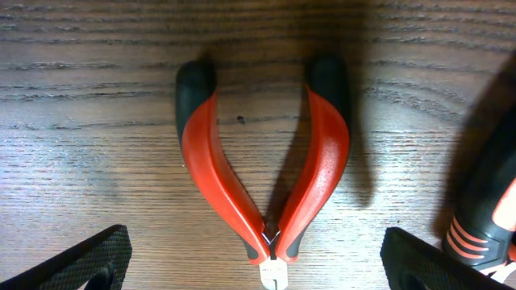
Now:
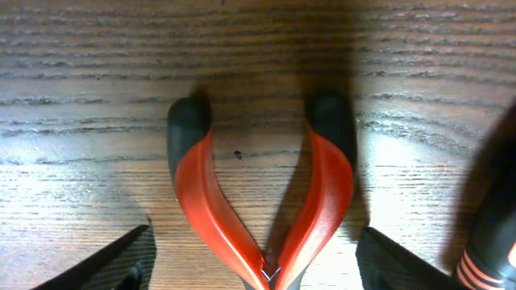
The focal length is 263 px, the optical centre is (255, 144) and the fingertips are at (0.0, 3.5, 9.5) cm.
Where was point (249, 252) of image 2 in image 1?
[251, 216]
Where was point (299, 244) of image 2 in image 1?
[298, 205]
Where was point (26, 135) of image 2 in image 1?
[41, 100]
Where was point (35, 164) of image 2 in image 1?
[50, 130]
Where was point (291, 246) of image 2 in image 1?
[291, 208]
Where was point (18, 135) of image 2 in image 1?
[34, 100]
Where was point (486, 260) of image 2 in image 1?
[473, 222]
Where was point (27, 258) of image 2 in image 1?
[41, 224]
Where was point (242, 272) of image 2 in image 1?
[244, 234]
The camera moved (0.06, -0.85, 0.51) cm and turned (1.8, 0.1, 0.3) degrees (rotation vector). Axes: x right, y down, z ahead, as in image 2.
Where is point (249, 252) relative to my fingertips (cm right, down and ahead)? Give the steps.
Match in image 1: (251, 216)
Lens distortion: small
Without the rotation = (251, 216) rotated by (-1.8, -0.1, -0.3) degrees = (251, 225)
Shift in y = 225 - 252 = -27 px
Pixels from centre = 225 - 144 = 81 px
Depth = (focal length * move down - pixels from centre * move ahead) / shift = (263 * (-0.85) - 81 * 0.51) / (-27) = (-223.55 - 41.31) / (-27) = -264.86 / (-27) = 9.8 cm
Right of the camera = (x - centre x) * depth / focal length = (249 - 255) * 9.8 / 263 = -0.2 cm
Down from the camera = (y - centre y) * depth / focal length = (252 - 144) * 9.8 / 263 = 4.0 cm
Offset = (right, down, depth) - fingertips = (-0.2, 4.0, 9.8) - (0.0, 3.5, 9.5) = (-0.2, 0.5, 0.3) cm
Would the fingertips close on that exact spot? yes
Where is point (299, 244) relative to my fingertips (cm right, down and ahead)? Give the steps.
Match in image 1: (298, 205)
Lens distortion: small
Without the rotation = (298, 205) rotated by (-1.8, -0.1, -0.3) degrees = (298, 214)
Shift in y = 214 - 244 = -30 px
Pixels from centre = 214 - 144 = 70 px
Depth = (focal length * move down - pixels from centre * move ahead) / shift = (263 * (-0.85) - 70 * 0.51) / (-30) = (-223.55 - 35.7) / (-30) = -259.25 / (-30) = 8.6 cm
Right of the camera = (x - centre x) * depth / focal length = (299 - 255) * 8.6 / 263 = 1.4 cm
Down from the camera = (y - centre y) * depth / focal length = (244 - 144) * 8.6 / 263 = 3.3 cm
Offset = (right, down, depth) - fingertips = (1.4, 3.3, 8.6) - (0.0, 3.5, 9.5) = (1.4, -0.2, -0.9) cm
Would the fingertips close on that exact spot? yes
